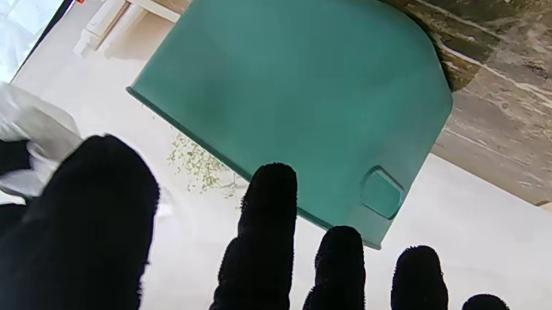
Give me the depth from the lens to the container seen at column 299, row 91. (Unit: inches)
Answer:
10.2in
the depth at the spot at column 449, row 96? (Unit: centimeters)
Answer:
32.9cm
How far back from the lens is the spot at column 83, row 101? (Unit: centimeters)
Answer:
98.2cm
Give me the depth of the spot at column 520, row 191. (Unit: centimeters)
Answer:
50.1cm
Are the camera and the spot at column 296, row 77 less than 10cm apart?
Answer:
no
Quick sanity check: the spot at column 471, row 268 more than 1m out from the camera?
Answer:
no
